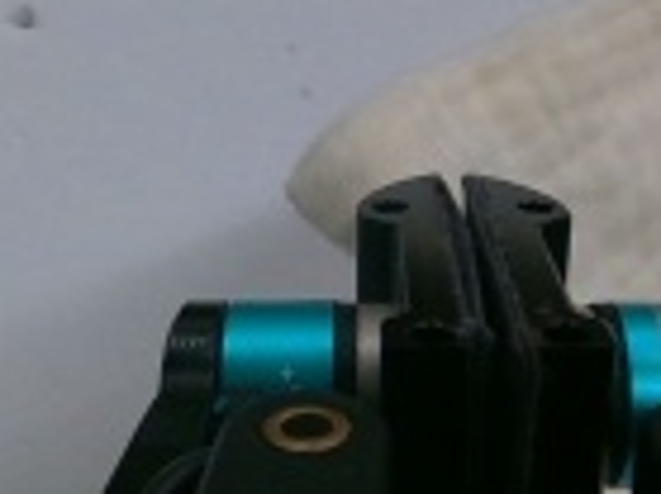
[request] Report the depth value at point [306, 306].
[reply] About 3.5 inches.
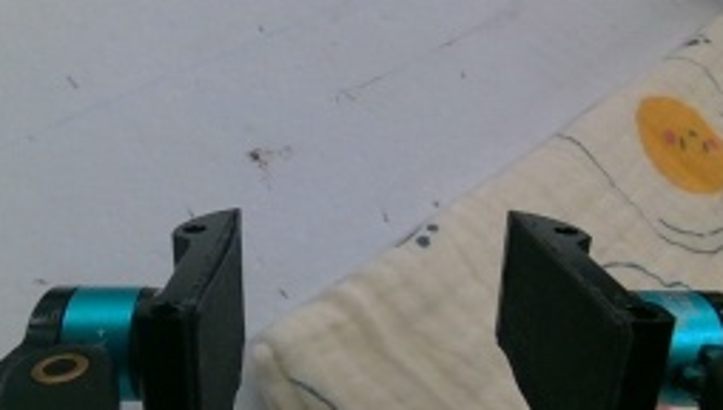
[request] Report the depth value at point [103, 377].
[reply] About 2.5 inches.
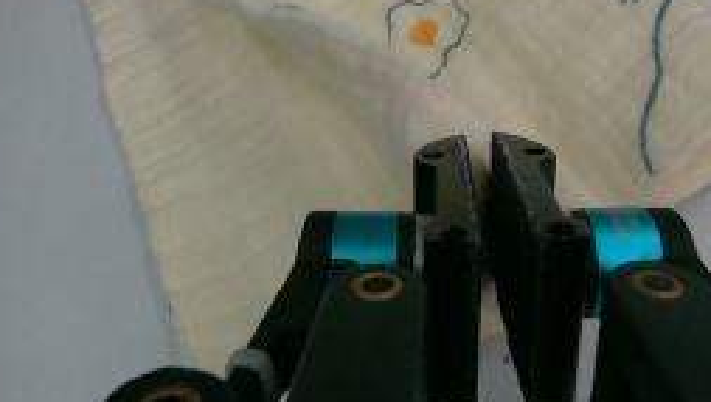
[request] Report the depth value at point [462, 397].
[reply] About 3.1 inches.
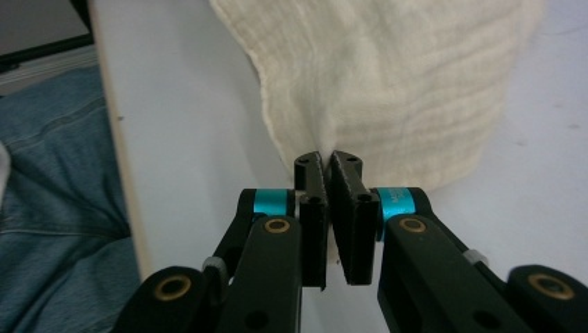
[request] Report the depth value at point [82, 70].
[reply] About 12.3 inches.
